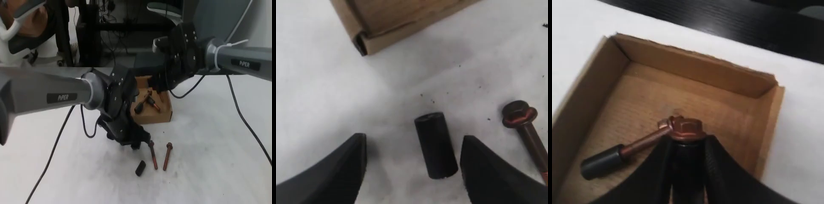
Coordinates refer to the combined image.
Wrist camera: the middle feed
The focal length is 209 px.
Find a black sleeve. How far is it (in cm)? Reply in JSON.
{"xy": [436, 145], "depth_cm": 11.9}
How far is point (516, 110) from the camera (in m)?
0.13
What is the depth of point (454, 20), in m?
0.14
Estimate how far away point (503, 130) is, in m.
0.15
